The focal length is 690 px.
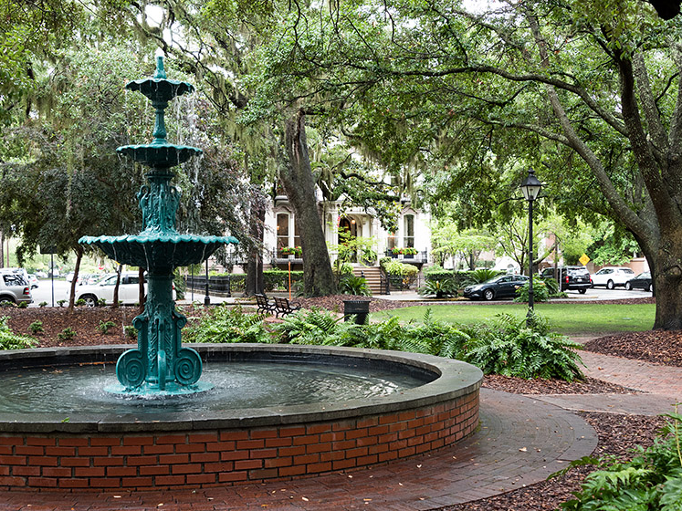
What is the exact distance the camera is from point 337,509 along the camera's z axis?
4.80 m

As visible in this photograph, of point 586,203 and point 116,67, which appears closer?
point 116,67

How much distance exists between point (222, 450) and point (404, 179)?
28467 mm

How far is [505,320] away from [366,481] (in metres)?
7.06

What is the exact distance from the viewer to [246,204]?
67.4 ft

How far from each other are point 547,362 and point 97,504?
8.03 meters

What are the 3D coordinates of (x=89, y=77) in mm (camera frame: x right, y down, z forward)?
(-6330, -4500, 17421)

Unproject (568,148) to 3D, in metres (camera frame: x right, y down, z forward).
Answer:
(7.26, -3.43, 22.32)

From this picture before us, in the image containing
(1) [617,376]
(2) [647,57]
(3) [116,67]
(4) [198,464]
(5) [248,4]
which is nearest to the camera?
(4) [198,464]

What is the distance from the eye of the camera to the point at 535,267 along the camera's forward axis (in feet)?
192

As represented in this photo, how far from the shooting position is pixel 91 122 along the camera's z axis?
57.0 ft

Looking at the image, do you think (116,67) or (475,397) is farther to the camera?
(116,67)

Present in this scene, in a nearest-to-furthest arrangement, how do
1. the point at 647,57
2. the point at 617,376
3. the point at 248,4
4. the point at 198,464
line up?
the point at 198,464 → the point at 248,4 → the point at 617,376 → the point at 647,57

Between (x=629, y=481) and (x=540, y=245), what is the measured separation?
5797cm

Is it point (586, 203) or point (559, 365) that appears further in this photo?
point (586, 203)

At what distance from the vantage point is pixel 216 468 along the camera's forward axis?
524 cm

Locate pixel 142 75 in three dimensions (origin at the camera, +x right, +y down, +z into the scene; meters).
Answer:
(-5.29, -4.81, 18.47)

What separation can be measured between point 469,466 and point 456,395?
0.81m

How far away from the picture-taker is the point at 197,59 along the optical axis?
83.2 ft

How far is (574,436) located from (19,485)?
16.7 ft

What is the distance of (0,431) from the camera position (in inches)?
201

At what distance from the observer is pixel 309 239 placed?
2900 centimetres

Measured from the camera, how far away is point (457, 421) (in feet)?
21.8
